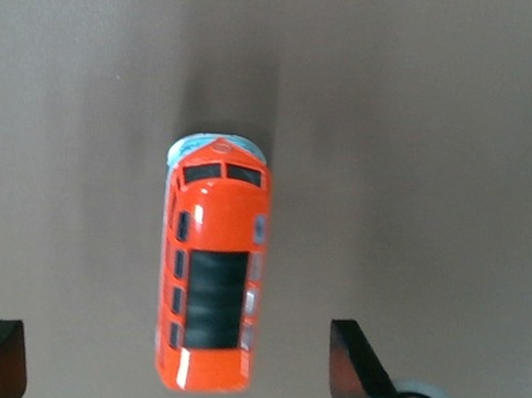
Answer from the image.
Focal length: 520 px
Would you say the bus is wider than 4 in? Yes or no? no
